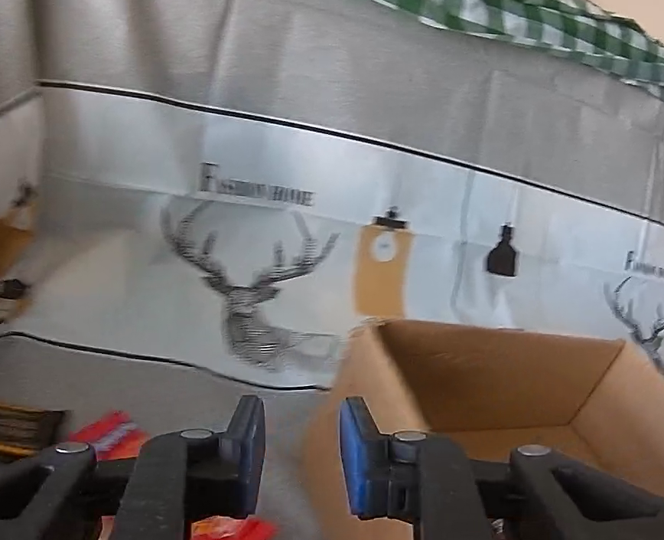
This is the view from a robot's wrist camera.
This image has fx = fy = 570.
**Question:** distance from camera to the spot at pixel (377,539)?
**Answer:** 28.9cm.

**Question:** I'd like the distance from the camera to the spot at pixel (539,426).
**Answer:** 49.3cm.

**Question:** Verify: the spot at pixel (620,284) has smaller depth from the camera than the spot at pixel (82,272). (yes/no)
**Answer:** No.

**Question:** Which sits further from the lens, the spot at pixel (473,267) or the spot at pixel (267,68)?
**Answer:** The spot at pixel (473,267).

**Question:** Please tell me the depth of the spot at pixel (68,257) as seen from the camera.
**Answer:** 49.6cm.

